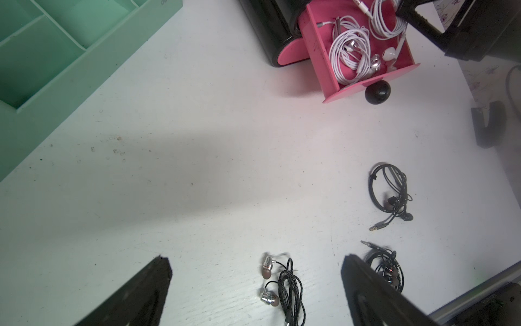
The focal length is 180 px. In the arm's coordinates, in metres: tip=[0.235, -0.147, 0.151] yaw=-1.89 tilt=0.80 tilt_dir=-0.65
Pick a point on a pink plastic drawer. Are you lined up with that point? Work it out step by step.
Pink plastic drawer: pixel (315, 35)
Spot straight below the gripper: (221, 236)
Offset right in the picture ≈ 0.086 m
Offset up in the picture ≈ 0.214 m
Picture right, in the arm's axes = (cos(yaw), sin(yaw)) = (cos(-1.89), sin(-1.89)) = (-0.314, -0.949)
Picture up, in the arm's axes = (-sin(yaw), cos(yaw)) = (0.949, -0.314)
Move = offset right × picture right + offset up × picture up = 0.086 × (-0.314, -0.949) + 0.214 × (0.949, -0.314) = (0.176, -0.149) m
New position = tip + move = (0.235, -0.147) + (0.176, -0.149) = (0.411, -0.296) m
Length of the move = √(0.176² + (-0.149)²) = 0.231 m
Lined up (within 0.02 m)? 0.231 ≥ 0.02, so no
